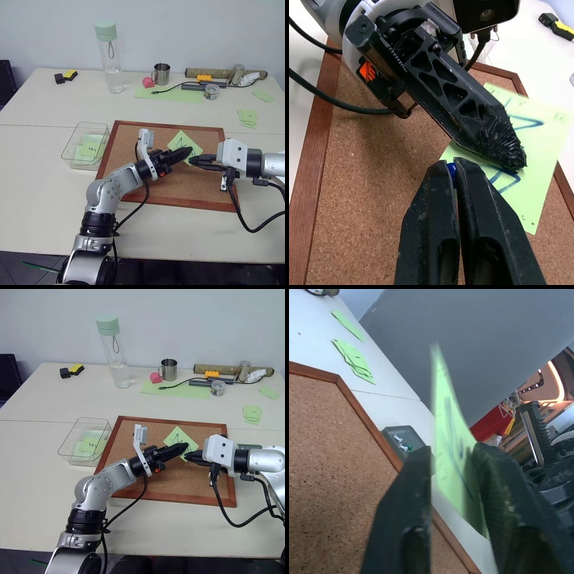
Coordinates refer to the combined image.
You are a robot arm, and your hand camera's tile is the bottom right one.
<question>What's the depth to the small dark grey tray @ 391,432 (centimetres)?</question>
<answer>32.8 cm</answer>
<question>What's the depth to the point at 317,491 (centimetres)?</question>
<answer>15.8 cm</answer>
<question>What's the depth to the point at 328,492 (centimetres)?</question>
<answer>16.4 cm</answer>
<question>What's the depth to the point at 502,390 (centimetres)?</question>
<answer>78.1 cm</answer>
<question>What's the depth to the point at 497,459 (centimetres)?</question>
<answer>7.7 cm</answer>
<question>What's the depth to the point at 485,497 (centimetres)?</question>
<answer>7.5 cm</answer>
